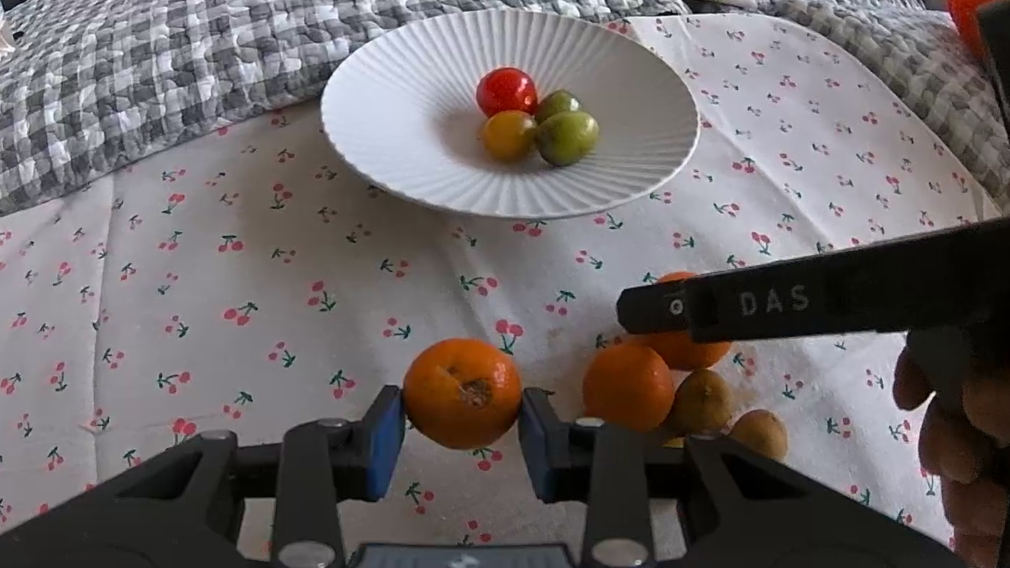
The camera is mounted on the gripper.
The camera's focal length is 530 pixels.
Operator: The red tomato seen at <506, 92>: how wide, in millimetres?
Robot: 35 millimetres
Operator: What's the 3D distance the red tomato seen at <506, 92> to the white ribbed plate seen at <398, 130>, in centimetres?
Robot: 6.5 centimetres
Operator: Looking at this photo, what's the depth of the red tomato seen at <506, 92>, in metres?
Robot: 0.294 metres
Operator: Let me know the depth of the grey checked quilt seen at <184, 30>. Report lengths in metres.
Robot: 0.321 metres
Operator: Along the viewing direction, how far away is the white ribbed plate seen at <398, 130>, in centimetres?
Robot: 29.2 centimetres
